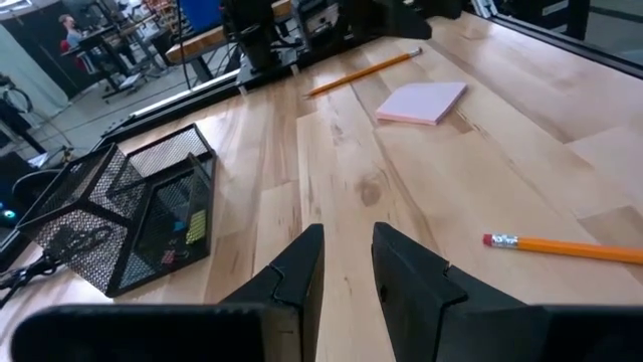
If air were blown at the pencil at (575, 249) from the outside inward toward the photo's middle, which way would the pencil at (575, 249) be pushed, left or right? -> left
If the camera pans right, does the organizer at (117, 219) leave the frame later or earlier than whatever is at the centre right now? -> earlier
